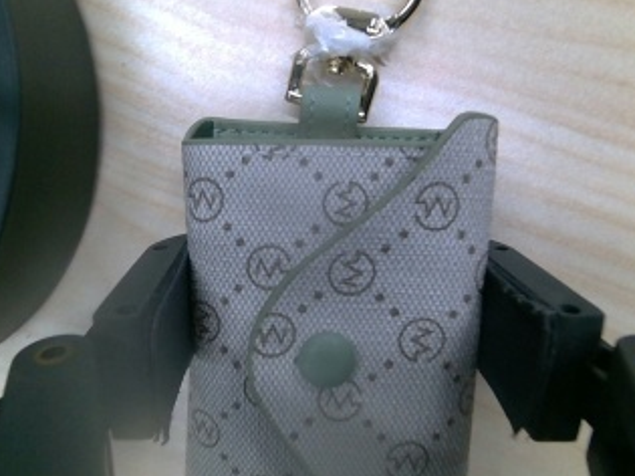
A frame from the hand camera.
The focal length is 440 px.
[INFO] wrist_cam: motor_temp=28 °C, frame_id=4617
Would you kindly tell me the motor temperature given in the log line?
28 °C
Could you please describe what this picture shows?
A small patterned pouch with a snap flap and a metal clip at its top sits between two dark gripper fingers above a light wood-look surface, with a dark rounded object at the left edge.
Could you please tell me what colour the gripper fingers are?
The gripper fingers are black.
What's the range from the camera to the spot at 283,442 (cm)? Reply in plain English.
About 8.8 cm from the camera.
